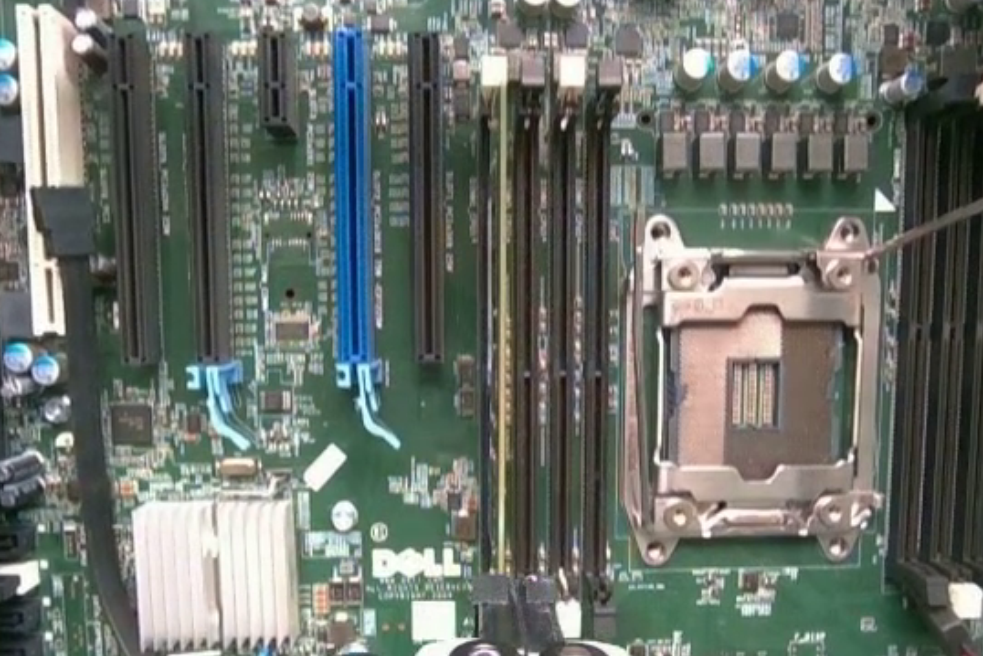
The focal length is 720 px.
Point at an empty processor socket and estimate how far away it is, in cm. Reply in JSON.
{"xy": [755, 384], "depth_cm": 21.1}
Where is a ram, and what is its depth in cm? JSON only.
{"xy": [505, 313], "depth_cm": 20.8}
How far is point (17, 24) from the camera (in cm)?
19.9
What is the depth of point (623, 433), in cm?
21.2
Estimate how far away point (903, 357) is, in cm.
21.3
